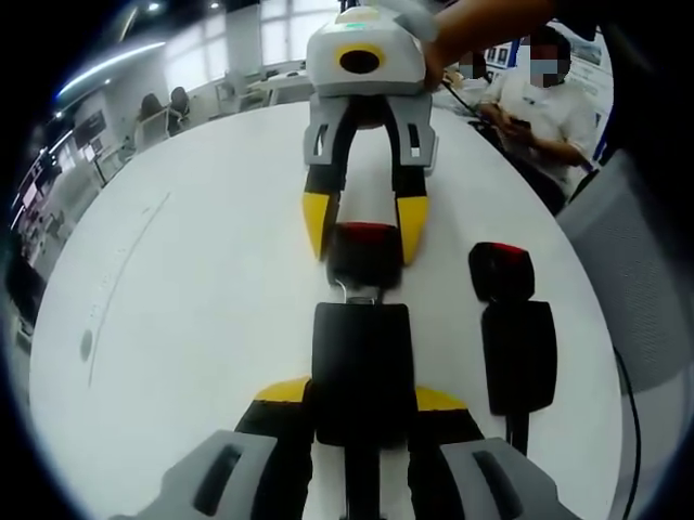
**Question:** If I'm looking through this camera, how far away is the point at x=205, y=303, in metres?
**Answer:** 0.148 metres, roughly.

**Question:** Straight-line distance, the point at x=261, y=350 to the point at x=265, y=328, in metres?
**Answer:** Best guess: 0.015 metres.

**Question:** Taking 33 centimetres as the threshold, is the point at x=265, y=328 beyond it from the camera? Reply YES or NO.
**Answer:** NO.

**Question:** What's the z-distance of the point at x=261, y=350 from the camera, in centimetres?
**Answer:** Approximately 13.3 centimetres.

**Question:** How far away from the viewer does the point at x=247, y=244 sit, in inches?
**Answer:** Maybe 7.1 inches.

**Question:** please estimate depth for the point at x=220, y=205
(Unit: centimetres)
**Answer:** The point at x=220, y=205 sits about 21.4 centimetres away.

